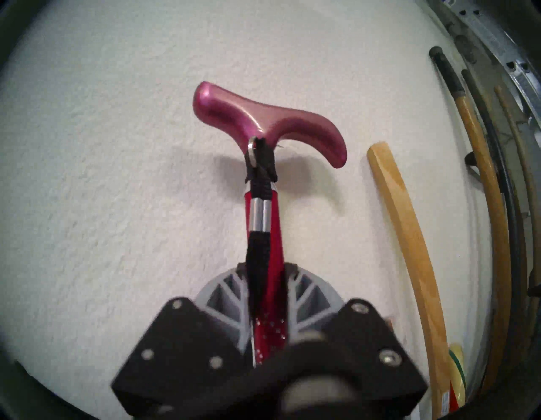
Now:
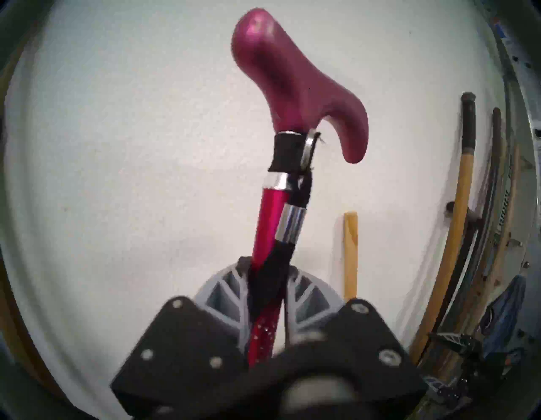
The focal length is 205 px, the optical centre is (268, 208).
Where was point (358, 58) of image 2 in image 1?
out of view
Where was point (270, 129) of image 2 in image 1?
[230, 33]
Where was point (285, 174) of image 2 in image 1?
moved
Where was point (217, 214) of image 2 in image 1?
[156, 134]
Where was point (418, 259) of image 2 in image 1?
[464, 225]
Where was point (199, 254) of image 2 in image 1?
[123, 211]
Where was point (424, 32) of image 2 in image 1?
out of view
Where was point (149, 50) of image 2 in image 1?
out of view
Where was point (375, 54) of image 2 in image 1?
[332, 0]
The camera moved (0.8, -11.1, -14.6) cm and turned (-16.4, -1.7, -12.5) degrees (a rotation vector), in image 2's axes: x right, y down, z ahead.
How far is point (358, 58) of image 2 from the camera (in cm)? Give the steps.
In image 1: out of view, so can't triangulate
Depth by eye ~ 29.8 cm
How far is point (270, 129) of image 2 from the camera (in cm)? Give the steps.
In image 1: (230, 33)
Lens distortion: too large to triangulate
Depth by eye ~ 26.7 cm
